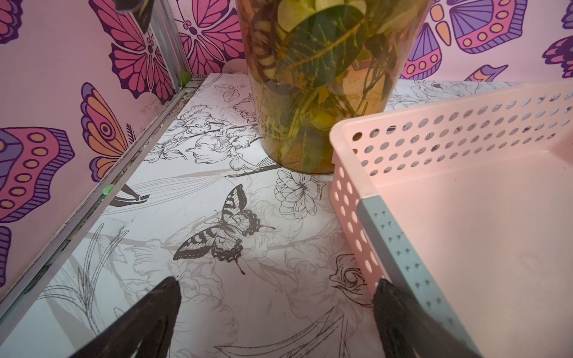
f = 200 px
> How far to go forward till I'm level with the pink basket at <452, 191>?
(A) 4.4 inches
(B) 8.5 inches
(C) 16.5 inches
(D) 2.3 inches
A
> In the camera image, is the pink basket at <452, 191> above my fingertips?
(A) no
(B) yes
B
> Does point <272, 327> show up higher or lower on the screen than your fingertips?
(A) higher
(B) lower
B
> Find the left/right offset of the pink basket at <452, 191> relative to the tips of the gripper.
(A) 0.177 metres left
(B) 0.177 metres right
B
